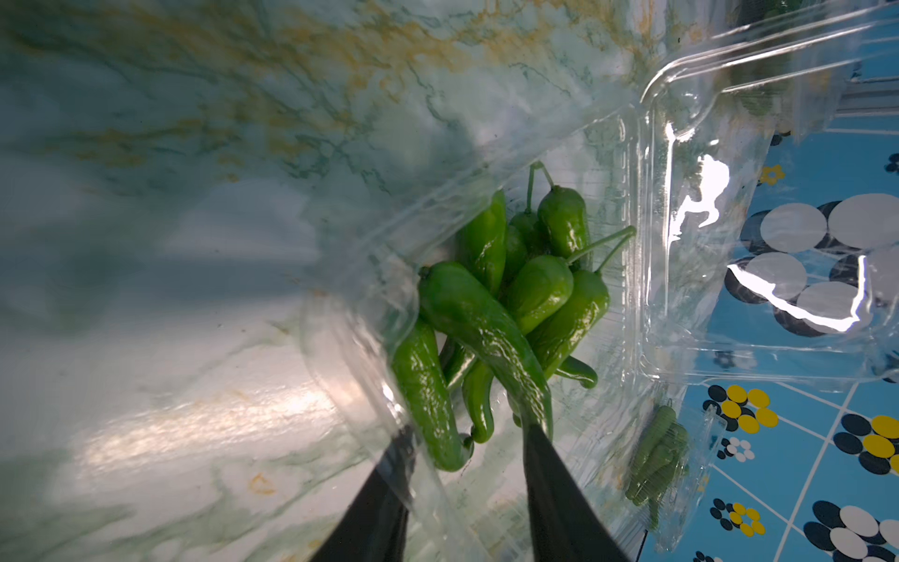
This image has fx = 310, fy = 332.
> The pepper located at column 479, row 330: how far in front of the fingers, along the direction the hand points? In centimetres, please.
3.1
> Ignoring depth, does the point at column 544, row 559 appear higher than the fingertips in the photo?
no
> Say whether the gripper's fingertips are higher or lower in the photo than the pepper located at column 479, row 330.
lower
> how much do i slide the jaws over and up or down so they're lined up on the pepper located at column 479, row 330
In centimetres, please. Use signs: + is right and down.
(+0.6, -1.6)
